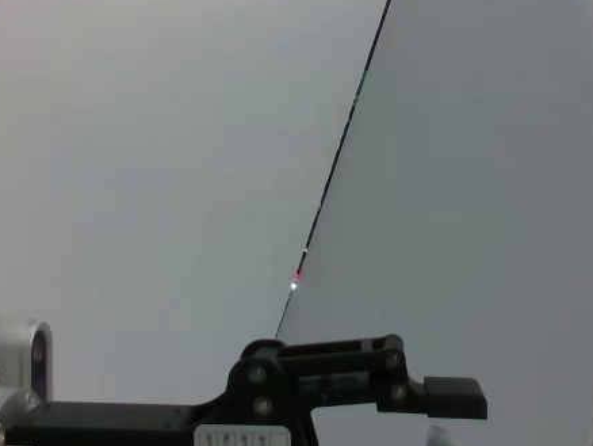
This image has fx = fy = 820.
**Question:** The spot at column 263, row 38 — depth? Use a full sentence.
**Answer:** Measured from the camera, the spot at column 263, row 38 is 89.0 centimeters away.

**Question:** At what distance from the camera does the spot at column 12, row 304 appear? Use a full sentence.
**Answer:** The distance between the lens and the spot at column 12, row 304 is 74.0 centimeters.

**Question:** Say which is nearer to the lens: the spot at column 544, row 175 or the spot at column 337, row 75. Use a full sentence.
**Answer:** In the comparison between the spot at column 544, row 175 and the spot at column 337, row 75, the closer to the camera is the spot at column 544, row 175.

**Question:** Give the depth of the spot at column 90, row 323 relative to the camera. Use a full sentence.
**Answer:** Seen from the camera, the spot at column 90, row 323 lies at a depth of 78.0 centimeters.

**Question:** Estimate the distance between the camera and the spot at column 130, row 263. Use a full sentence.
**Answer:** From where the picture was taken, the spot at column 130, row 263 is about 80.3 centimeters away.

**Question:** distance camera the spot at column 563, row 248
Use a full sentence.
**Answer:** In this image, the depth of the spot at column 563, row 248 is roughly 66.6 centimeters.

